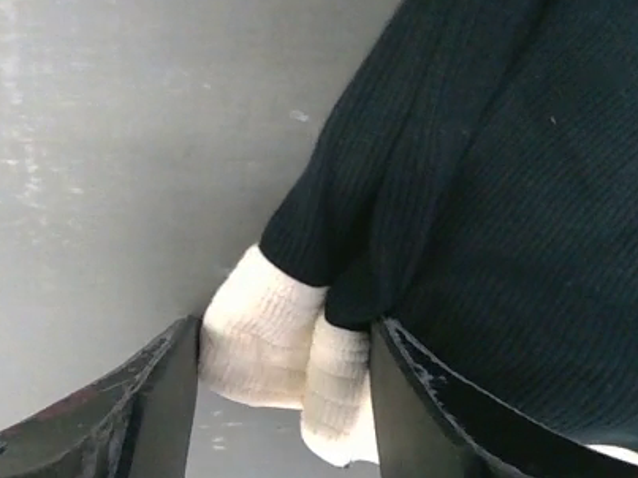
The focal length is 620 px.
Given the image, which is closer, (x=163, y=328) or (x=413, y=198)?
(x=413, y=198)

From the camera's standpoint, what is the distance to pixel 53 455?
69 mm

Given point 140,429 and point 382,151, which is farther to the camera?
point 382,151

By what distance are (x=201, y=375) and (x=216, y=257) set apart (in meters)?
0.028

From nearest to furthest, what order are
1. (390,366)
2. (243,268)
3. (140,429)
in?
(140,429), (390,366), (243,268)

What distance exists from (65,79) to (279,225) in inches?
2.08

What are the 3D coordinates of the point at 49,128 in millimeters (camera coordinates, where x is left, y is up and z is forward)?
(55, 23, 126)

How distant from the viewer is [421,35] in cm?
12.0

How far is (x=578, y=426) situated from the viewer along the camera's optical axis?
131mm

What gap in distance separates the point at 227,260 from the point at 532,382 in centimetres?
7.2

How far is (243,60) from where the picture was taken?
0.126 meters

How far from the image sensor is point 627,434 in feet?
0.437

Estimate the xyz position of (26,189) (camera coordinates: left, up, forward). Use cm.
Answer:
(6.3, 1.1, 13.0)

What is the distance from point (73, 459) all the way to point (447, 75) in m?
0.093

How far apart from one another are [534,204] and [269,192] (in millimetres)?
56

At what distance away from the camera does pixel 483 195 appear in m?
0.129

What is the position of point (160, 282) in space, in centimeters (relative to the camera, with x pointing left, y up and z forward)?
(3.7, -1.0, 14.4)

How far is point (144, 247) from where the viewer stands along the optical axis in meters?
0.140

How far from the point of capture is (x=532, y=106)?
0.401 ft

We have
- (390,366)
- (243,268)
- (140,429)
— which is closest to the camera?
(140,429)

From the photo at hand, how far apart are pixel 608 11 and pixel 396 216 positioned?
0.055 m

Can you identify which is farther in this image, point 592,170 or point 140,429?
point 592,170

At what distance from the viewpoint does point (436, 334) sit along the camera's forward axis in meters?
0.135
